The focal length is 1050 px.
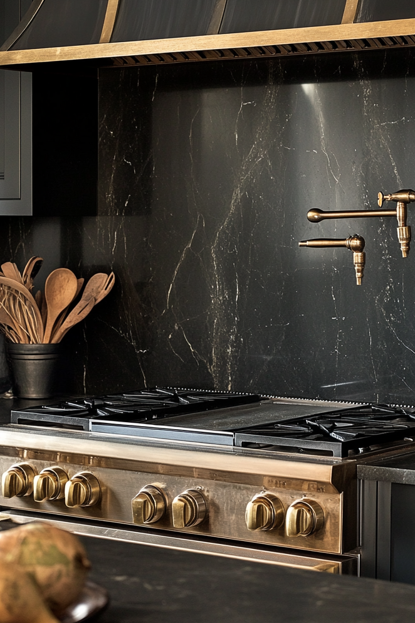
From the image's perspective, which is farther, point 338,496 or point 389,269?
point 389,269

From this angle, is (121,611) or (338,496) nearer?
(121,611)

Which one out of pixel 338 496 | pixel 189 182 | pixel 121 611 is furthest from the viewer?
pixel 189 182

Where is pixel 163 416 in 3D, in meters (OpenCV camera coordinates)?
(-0.11, 0.26, 2.62)

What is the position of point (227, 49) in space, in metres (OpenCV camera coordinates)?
(0.05, -0.63, 2.54)

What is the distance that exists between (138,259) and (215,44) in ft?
2.95

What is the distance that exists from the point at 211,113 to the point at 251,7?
21.6 inches

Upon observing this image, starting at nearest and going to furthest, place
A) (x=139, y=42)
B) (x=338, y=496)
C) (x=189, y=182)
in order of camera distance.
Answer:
(x=338, y=496) → (x=139, y=42) → (x=189, y=182)

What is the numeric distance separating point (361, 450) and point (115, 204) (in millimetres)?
1414

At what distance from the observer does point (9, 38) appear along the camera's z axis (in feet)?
9.70

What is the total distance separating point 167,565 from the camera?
125cm

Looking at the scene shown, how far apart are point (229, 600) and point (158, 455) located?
119 cm

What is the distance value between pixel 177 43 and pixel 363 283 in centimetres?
80

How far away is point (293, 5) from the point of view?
8.20 ft

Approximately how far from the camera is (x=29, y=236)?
11.4ft

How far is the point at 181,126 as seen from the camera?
3.16 m

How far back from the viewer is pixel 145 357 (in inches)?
128

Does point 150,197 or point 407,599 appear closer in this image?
point 407,599

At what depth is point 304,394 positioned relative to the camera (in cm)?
295

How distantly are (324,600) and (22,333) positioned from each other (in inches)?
89.1

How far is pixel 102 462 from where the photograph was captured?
7.86 feet

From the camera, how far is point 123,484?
2360mm

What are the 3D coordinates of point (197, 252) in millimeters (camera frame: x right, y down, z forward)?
(-31, -175, 3133)
